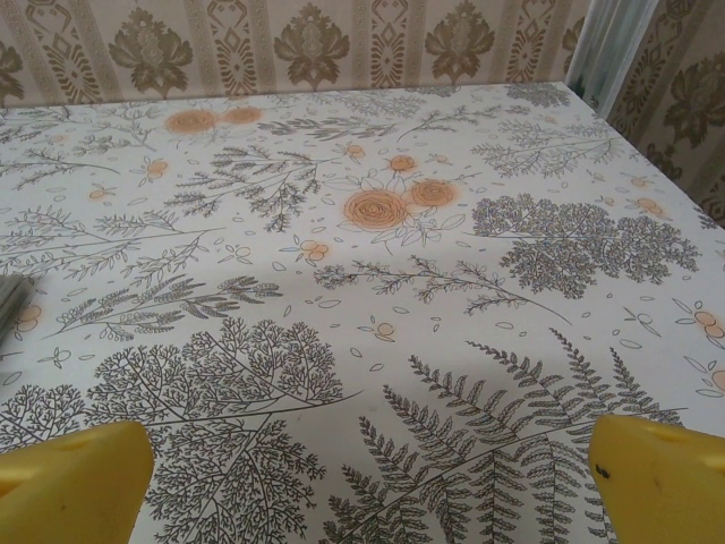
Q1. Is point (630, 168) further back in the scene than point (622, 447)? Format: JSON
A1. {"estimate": true}

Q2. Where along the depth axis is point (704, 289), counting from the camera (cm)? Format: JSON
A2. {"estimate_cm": 24}

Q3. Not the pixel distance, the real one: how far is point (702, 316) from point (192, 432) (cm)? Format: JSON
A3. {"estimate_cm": 25}

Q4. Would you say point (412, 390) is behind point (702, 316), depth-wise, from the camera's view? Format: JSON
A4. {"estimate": false}

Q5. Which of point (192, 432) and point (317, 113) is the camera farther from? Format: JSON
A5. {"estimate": "point (317, 113)"}

